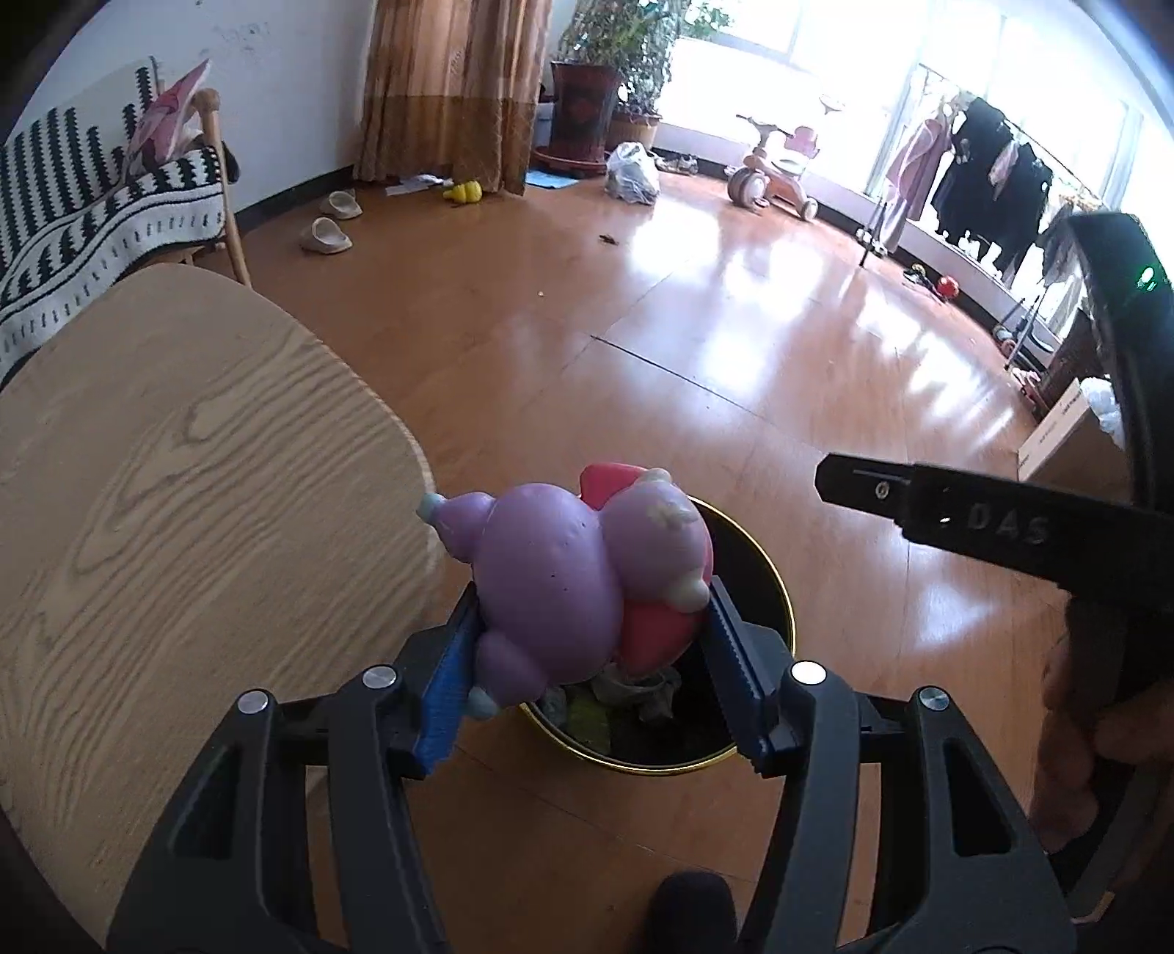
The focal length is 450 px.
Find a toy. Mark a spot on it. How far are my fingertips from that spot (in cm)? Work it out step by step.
Where the fingertips would meet: pixel (587, 592), depth ~ 13.1 cm
Toy: pixel (556, 564), depth ~ 9.3 cm
Ahead = object depth - fingertip depth = 9.3 - 13.1 = -3.8 cm
Right of the fingertips ~ -0.6 cm
Down from the fingertips ~ -1.6 cm
Straight-line distance = sqrt(ahead**2 + right**2 + down**2) = sqrt((-3.8)**2 + (-0.6)**2 + (-1.6)**2) = 4.2 cm
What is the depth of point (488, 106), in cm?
122.5
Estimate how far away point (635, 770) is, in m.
0.25
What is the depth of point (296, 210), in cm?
136.0
